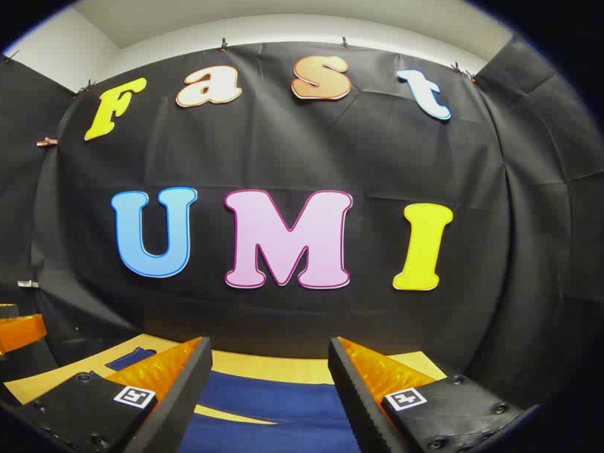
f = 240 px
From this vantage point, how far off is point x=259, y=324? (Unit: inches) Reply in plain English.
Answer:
Point x=259, y=324 has a depth from the camera of 26.5 inches.
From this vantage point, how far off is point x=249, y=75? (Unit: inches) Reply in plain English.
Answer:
Point x=249, y=75 has a depth from the camera of 27.3 inches.
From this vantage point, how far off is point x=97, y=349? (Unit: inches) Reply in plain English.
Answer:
Point x=97, y=349 has a depth from the camera of 20.1 inches.
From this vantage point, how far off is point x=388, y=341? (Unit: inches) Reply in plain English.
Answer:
Point x=388, y=341 has a depth from the camera of 28.1 inches.
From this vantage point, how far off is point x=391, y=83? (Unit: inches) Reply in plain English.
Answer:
Point x=391, y=83 has a depth from the camera of 26.5 inches.
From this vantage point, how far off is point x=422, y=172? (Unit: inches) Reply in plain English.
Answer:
Point x=422, y=172 has a depth from the camera of 25.9 inches.
